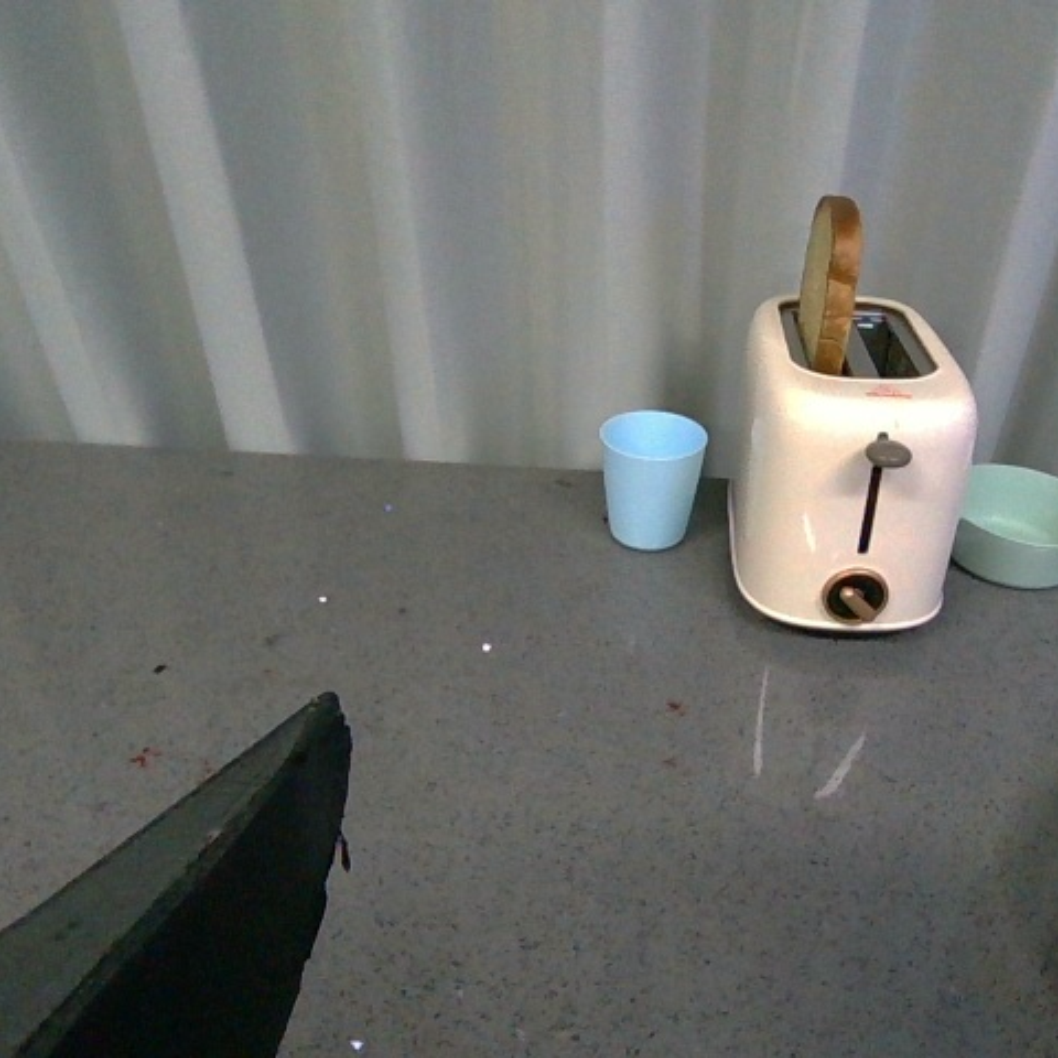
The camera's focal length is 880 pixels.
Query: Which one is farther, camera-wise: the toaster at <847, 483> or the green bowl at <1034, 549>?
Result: the green bowl
